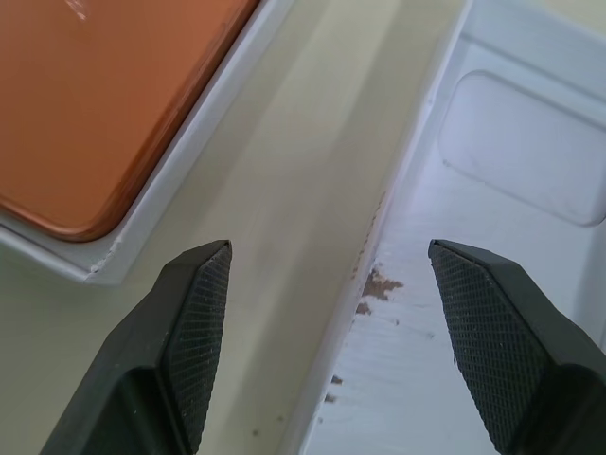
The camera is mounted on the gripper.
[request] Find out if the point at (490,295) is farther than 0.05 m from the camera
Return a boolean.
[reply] true
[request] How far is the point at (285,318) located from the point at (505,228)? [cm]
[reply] I'd say 9.6 cm.
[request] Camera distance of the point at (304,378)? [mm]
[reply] About 130 mm from the camera.
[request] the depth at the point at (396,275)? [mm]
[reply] I'd estimate 138 mm.
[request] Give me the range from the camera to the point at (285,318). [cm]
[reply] Roughly 13.3 cm from the viewpoint.
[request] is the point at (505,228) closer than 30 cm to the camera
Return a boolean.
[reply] true
